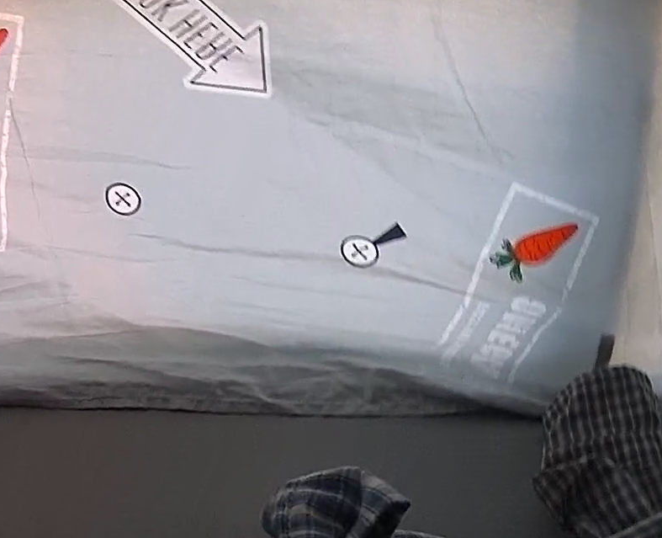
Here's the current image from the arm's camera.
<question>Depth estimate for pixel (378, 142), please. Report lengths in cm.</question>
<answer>around 46.2 cm</answer>
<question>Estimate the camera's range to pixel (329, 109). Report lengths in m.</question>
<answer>around 0.454 m</answer>
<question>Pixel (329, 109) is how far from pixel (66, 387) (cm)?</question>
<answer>around 33.9 cm</answer>
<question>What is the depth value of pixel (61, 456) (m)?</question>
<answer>around 0.461 m</answer>
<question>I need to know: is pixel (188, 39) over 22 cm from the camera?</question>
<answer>yep</answer>
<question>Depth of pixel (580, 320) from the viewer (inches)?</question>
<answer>around 20.0 in</answer>
